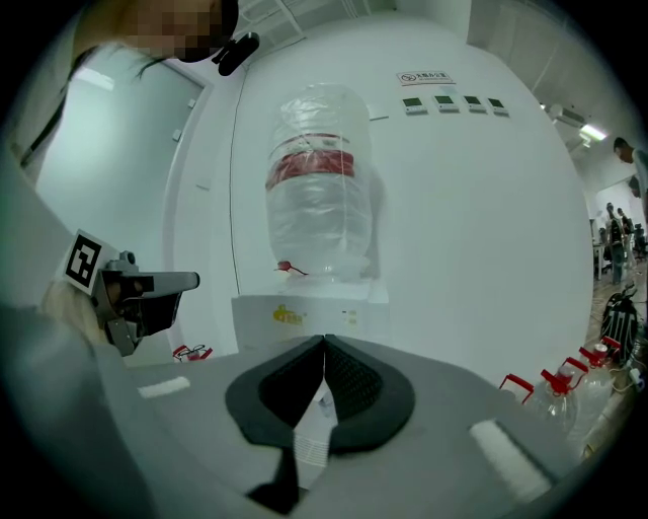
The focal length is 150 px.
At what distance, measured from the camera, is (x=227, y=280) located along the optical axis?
2.322 feet

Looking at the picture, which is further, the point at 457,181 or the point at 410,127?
the point at 410,127

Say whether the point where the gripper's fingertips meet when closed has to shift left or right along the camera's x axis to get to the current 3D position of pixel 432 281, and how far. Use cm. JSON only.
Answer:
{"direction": "right", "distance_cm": 33.0}

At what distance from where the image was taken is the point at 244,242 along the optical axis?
659mm

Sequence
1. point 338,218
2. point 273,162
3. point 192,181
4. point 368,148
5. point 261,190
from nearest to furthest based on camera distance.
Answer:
point 338,218, point 273,162, point 368,148, point 261,190, point 192,181

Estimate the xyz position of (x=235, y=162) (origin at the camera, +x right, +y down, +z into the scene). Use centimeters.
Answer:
(-51.1, -54.1, 72.3)

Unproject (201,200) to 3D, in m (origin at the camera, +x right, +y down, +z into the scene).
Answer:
(-0.750, -0.349, 0.759)

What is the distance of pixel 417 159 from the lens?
41.2 centimetres

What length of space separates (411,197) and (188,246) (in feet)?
3.49

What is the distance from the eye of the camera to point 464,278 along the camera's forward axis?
361 millimetres

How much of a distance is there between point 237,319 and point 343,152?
0.41 m

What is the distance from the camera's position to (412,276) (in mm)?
423

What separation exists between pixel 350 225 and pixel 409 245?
259mm

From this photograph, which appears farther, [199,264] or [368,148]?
[199,264]

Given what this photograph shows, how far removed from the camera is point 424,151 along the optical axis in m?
0.40

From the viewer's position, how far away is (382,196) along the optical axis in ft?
1.51

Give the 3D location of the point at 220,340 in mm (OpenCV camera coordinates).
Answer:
(-630, 500, 753)

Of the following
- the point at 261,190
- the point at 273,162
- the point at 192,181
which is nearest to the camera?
the point at 273,162

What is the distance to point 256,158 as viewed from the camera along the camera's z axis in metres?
0.66

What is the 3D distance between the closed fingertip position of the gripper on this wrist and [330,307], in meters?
0.10

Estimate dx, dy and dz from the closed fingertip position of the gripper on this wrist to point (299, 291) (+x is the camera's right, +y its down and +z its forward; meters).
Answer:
(-0.035, 0.003, 0.140)

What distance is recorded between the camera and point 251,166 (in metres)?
0.67

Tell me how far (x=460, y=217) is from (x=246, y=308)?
609 millimetres

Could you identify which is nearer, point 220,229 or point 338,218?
point 338,218

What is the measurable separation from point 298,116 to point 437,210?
1.507 ft

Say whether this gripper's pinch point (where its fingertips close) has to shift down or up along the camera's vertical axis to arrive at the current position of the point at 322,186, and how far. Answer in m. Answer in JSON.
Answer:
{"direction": "up", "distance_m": 0.183}

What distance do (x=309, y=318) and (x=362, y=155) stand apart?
365mm
